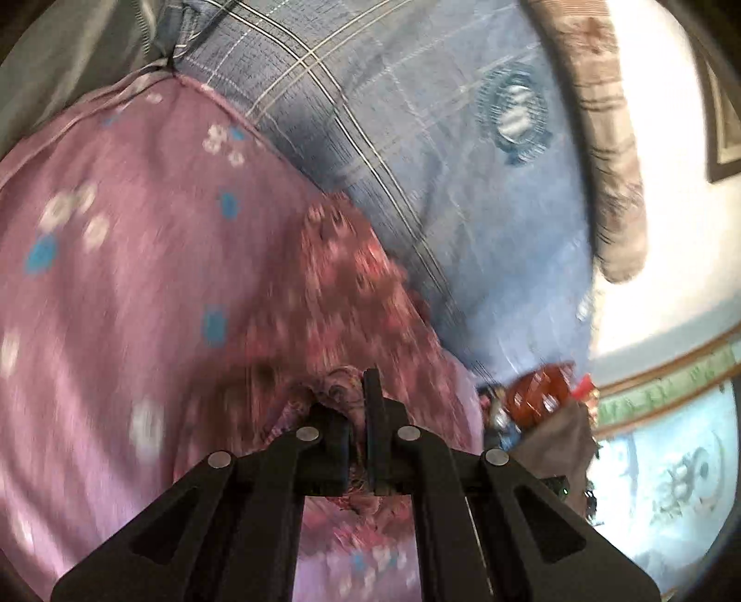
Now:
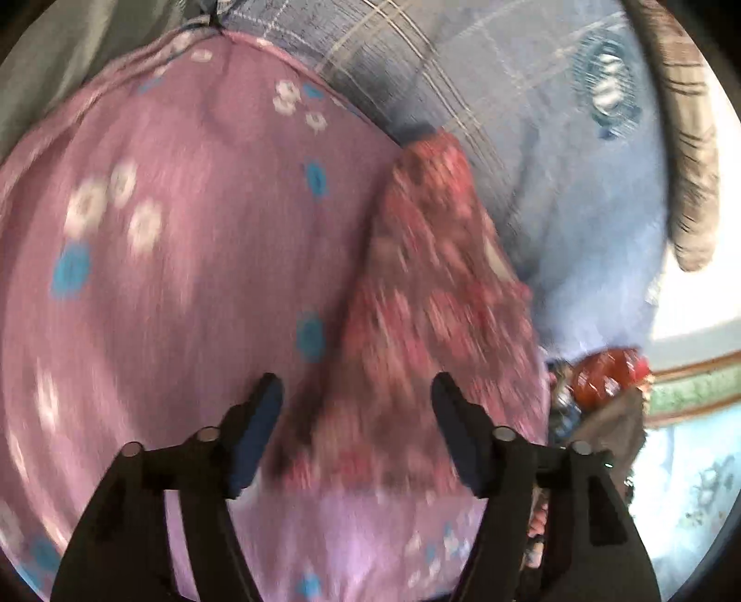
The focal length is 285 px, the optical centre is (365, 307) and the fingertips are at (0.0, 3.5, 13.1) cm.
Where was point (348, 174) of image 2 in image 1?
[256, 207]
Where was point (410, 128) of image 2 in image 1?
[321, 166]
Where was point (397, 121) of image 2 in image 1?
[310, 160]
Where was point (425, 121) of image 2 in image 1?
[335, 159]
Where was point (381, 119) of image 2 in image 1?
[297, 158]
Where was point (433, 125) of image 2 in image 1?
[342, 162]
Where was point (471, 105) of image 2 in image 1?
[376, 143]
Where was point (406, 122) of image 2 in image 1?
[318, 161]
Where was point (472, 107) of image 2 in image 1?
[377, 145]
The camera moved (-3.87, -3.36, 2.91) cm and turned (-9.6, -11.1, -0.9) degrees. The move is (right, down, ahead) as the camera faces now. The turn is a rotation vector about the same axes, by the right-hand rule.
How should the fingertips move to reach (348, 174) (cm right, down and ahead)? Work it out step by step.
In image 1: (256, 207)
Lens distortion: too large to triangulate
Depth: about 21.9 cm
Right of the camera: about -1.4 cm
Down from the camera: about -11.1 cm
Offset = (right, down, depth) - fingertips = (-1.4, -11.1, 21.9) - (0.0, 3.5, 13.1) = (-1.4, -14.6, 8.8) cm
Between the fingers? no
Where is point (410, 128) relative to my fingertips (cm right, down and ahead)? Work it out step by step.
In image 1: (321, 166)
Lens distortion: too large to triangulate
Depth: about 25.5 cm
Right of the camera: about 4.8 cm
Down from the camera: about -18.9 cm
Offset = (right, down, depth) - fingertips = (4.8, -18.9, 25.5) - (0.0, 3.5, 13.1) = (4.8, -22.4, 12.4) cm
Between the fingers? no
